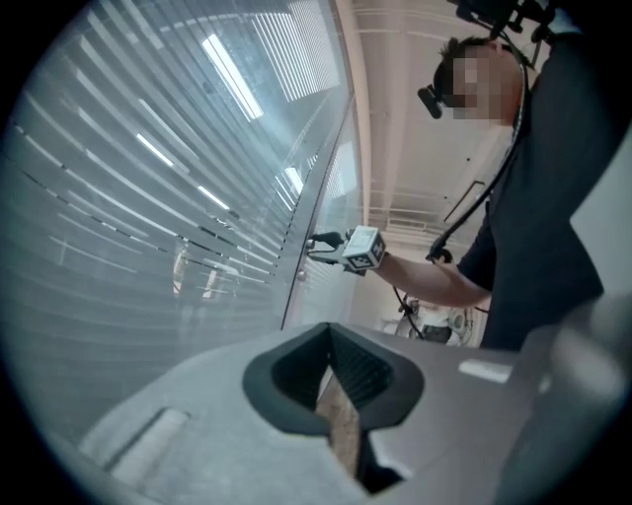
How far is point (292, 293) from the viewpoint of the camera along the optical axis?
386mm

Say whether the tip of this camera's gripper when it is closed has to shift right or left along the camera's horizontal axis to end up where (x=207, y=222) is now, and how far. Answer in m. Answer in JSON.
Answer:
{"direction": "left", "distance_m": 0.161}

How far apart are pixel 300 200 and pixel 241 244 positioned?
22.3 cm

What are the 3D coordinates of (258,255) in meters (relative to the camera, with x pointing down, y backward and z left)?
(0.012, -0.283, 0.121)

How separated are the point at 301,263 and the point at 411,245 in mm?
4185

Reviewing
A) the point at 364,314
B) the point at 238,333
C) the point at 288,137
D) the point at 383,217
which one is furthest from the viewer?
the point at 383,217

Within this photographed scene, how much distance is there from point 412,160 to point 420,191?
0.851 meters

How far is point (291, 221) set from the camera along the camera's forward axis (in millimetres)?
377

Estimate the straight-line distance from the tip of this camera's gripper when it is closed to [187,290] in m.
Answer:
0.185

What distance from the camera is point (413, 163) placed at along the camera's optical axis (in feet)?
7.556

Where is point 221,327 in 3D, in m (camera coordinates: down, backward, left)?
(0.131, -0.207, 0.163)

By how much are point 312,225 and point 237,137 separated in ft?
0.997

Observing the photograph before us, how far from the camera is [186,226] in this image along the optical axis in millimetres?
146

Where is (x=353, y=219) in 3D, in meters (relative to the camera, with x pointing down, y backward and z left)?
(-0.290, -1.377, -0.322)

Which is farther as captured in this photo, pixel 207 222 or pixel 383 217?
pixel 383 217

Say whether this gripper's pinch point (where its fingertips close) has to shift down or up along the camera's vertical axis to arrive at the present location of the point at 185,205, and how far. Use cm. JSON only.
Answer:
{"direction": "up", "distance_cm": 10.7}

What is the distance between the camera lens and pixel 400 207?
11.380 feet

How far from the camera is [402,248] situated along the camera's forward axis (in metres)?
3.777

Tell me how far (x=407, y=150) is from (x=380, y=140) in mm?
511

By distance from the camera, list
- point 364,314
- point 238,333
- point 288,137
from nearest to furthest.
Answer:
point 238,333 → point 288,137 → point 364,314

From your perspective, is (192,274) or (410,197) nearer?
(192,274)

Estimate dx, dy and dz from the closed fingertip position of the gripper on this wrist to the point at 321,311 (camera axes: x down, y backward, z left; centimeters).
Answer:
(26.2, -62.1, -0.4)

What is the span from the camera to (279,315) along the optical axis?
36.3 cm

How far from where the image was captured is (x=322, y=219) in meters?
0.577

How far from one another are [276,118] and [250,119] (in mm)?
85

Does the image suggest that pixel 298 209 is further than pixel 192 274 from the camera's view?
Yes

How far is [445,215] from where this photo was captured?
10.115ft
